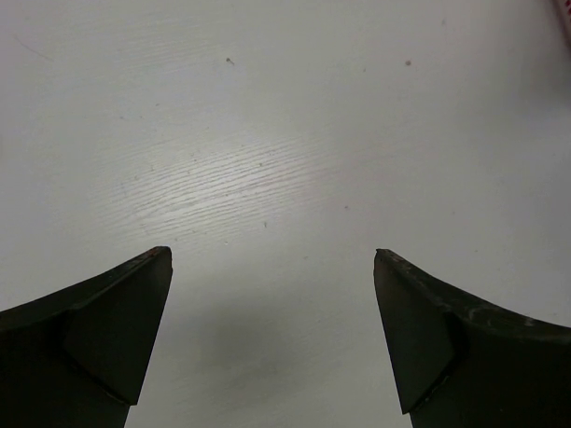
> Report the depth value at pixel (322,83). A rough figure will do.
40 centimetres.
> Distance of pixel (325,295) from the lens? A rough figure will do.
38 centimetres.
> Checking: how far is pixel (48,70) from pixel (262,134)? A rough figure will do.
22 centimetres.
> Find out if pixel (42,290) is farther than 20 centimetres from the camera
Yes.
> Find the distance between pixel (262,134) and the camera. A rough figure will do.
39 centimetres.
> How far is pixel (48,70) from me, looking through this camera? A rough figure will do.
35 centimetres.
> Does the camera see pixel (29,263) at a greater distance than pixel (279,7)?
No.
